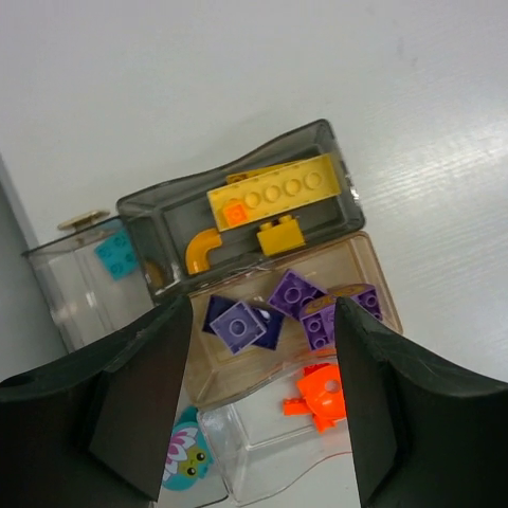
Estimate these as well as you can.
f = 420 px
Along where the gripper points, the separation between its tips and the orange lego at (319,394) is 4.7 cm.
Between the teal lego at (118,254) and the containers at (241,166), the end-of-arm tool is nearest to the containers.
